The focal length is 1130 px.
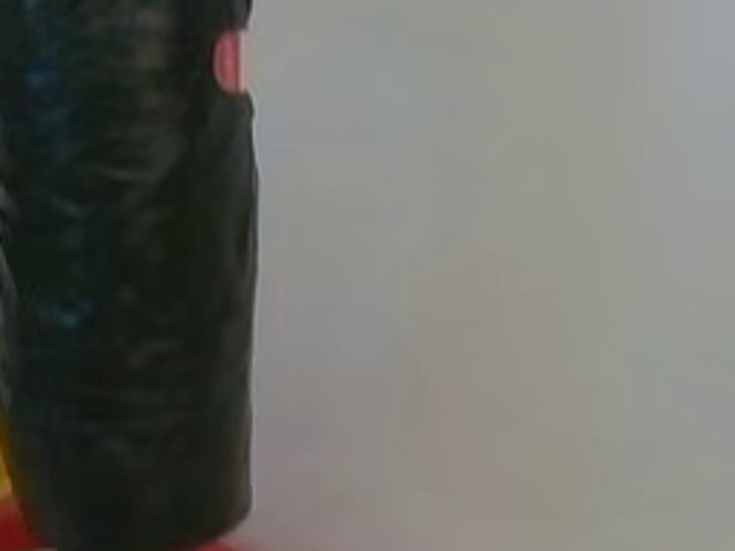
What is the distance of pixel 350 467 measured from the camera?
0.443m

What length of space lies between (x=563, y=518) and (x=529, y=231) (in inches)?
4.05

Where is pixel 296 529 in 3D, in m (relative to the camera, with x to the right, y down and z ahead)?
(-0.029, 0.106, 0.459)

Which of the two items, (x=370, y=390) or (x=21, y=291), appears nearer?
(x=21, y=291)

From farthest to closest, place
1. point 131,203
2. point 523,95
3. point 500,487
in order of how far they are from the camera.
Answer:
point 500,487, point 523,95, point 131,203

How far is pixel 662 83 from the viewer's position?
0.369 m

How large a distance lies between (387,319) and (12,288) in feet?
0.799

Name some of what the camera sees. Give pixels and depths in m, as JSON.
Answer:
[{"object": "bag", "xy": [114, 160], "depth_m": 0.183}]

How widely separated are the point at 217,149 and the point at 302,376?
0.261m

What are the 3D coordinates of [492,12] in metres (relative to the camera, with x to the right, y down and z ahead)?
(0.039, -0.085, 0.388)

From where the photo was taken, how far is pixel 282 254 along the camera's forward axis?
440mm

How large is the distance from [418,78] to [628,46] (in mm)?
70

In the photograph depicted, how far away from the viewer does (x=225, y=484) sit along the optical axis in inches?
8.18

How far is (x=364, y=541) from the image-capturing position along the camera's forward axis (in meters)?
0.447

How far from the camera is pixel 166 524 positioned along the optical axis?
0.201m

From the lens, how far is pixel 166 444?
0.649ft

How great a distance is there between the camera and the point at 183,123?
7.33 inches

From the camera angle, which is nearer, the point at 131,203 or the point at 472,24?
the point at 131,203
